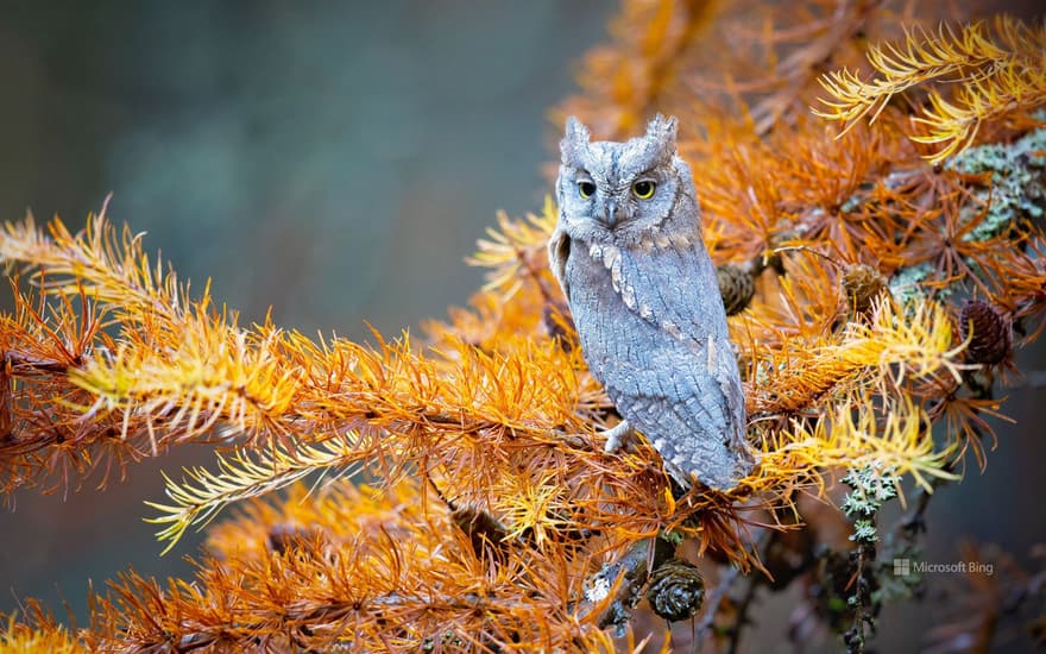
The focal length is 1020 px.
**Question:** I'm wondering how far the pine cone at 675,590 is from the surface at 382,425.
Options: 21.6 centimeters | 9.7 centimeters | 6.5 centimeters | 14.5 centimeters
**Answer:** 14.5 centimeters

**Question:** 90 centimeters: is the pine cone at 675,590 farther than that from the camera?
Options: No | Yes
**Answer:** No

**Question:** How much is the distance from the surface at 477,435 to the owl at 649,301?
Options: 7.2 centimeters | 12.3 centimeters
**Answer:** 12.3 centimeters

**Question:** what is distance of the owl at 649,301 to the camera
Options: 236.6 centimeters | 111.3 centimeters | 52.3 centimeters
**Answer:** 52.3 centimeters

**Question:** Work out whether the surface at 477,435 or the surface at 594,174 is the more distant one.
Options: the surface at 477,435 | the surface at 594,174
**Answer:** the surface at 594,174

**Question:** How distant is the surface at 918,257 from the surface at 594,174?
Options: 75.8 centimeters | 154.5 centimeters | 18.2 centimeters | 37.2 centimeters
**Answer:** 18.2 centimeters

